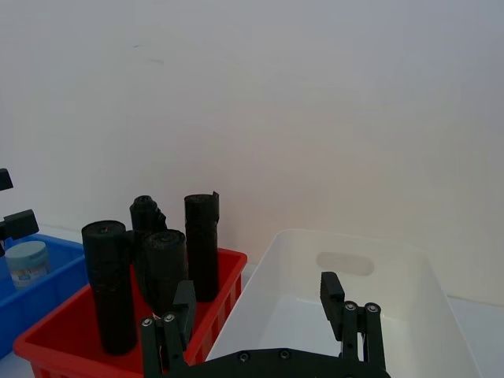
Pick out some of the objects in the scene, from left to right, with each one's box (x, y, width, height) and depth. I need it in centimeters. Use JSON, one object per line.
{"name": "blue plastic bin", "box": [0, 234, 87, 124], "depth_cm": 37.6}
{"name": "small jar", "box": [5, 241, 45, 49], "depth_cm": 43.4}
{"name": "red plastic basket", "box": [14, 249, 232, 129], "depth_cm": 34.9}
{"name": "black plastic bag roll", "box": [82, 220, 55, 135], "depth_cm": 32.6}
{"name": "black plastic bag roll", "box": [130, 195, 37, 107], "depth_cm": 42.1}
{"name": "black plastic bag roll", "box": [143, 229, 45, 88], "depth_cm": 30.2}
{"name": "black plastic bag roll", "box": [184, 192, 35, 110], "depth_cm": 42.0}
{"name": "white plastic bin", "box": [209, 230, 271, 148], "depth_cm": 45.6}

